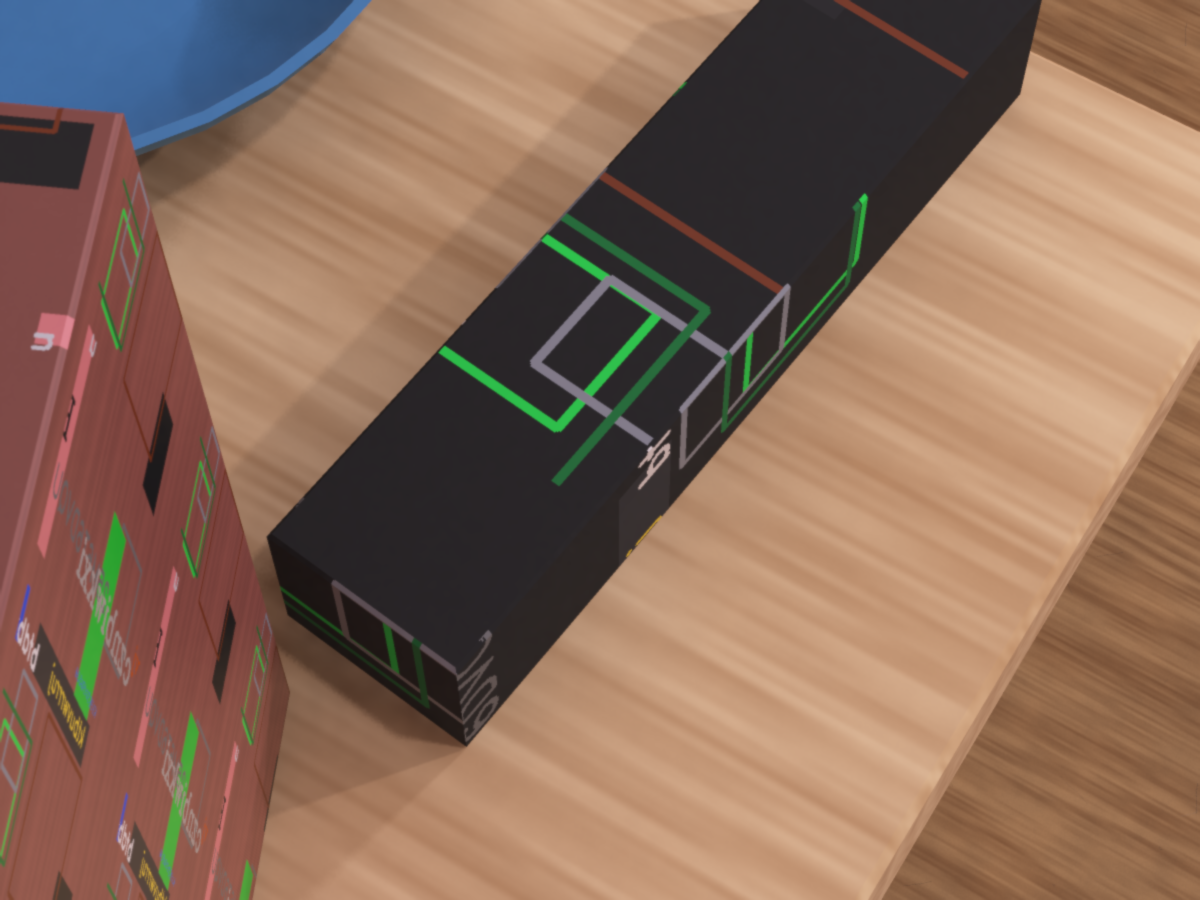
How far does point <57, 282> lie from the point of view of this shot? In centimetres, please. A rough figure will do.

33 cm

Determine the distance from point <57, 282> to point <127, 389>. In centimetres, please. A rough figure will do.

3 cm

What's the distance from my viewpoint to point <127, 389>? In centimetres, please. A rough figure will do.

36 cm

